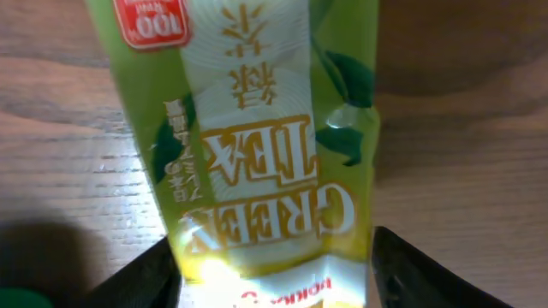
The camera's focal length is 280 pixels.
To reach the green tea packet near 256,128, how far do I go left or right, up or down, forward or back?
Looks like 0.3 cm left, 4.9 cm up and 1.1 cm back.
